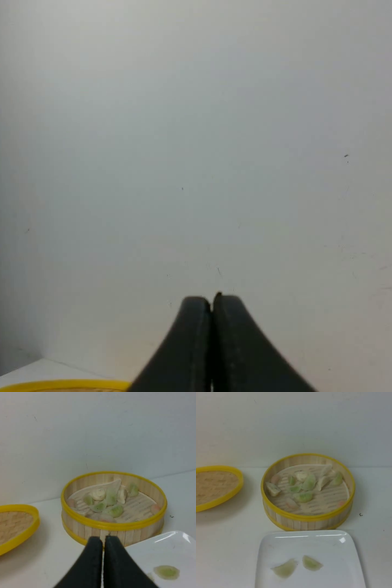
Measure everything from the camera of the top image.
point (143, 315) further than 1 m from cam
No.

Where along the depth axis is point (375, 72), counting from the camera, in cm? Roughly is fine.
Roughly 41 cm from the viewpoint.

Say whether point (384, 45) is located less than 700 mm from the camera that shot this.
Yes.

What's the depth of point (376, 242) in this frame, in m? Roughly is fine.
The depth is 0.43 m.

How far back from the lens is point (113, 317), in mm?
Looks like 625 mm.

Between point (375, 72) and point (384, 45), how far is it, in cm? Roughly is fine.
Roughly 2 cm in a straight line.

